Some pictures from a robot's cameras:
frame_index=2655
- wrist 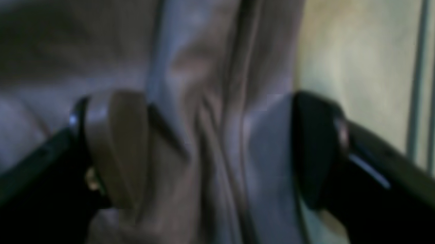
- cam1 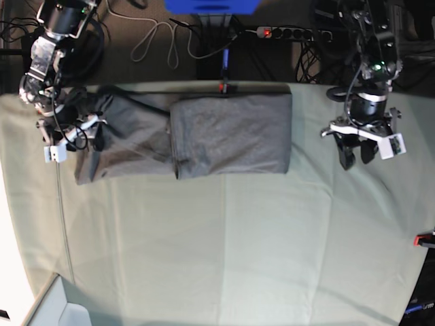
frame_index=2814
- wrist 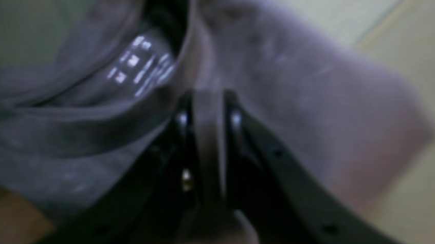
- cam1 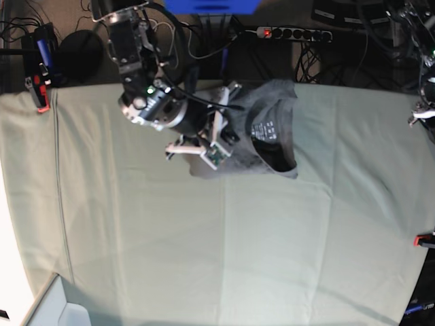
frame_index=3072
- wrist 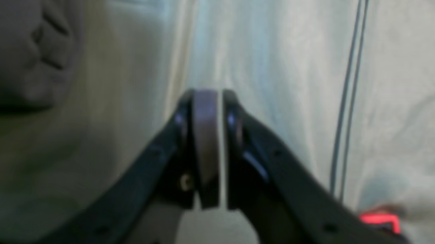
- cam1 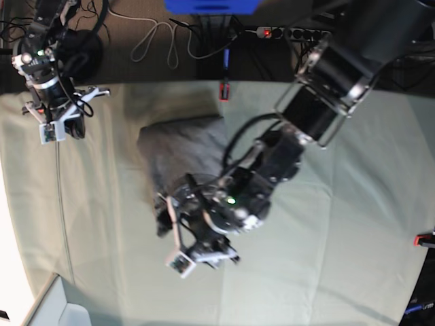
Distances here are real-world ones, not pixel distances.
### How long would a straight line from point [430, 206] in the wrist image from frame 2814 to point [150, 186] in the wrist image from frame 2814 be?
It's about 0.189 m.

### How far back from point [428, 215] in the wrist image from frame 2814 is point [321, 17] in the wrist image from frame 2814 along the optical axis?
The gap is 0.028 m.

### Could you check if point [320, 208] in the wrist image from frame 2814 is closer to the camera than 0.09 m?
yes

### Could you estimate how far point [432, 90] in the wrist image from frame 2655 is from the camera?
0.109 m from the camera.

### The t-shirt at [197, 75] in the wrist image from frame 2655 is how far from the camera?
0.099 m, roughly.

